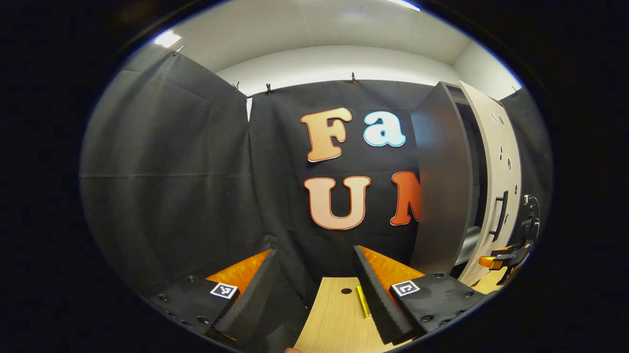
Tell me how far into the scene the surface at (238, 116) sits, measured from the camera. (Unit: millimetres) 785 mm
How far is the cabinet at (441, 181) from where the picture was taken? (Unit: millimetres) 415 mm
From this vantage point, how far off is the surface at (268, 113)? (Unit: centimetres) 90.9 cm
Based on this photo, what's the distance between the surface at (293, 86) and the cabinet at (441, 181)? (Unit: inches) 40.7 in
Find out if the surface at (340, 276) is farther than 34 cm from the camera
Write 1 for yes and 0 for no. 1
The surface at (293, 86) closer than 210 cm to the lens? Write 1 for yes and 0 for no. 1
